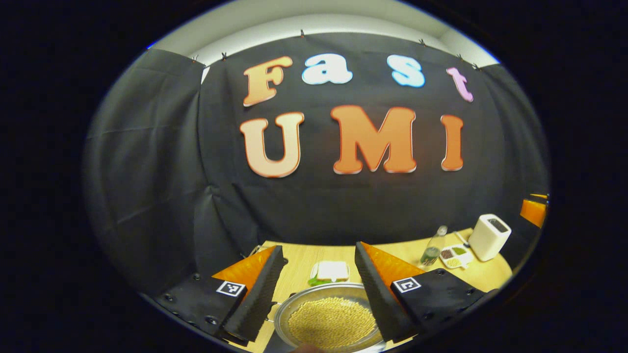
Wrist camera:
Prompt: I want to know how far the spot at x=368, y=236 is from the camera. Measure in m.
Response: ~0.679 m

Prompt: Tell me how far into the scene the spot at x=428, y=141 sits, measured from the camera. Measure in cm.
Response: ~49.5 cm

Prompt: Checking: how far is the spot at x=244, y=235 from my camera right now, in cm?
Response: ~77.7 cm

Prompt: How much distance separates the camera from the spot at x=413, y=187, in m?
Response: ~0.568 m

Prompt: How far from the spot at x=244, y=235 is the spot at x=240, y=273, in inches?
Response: ~32.8 in

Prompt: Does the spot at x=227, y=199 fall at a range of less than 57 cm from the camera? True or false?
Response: False

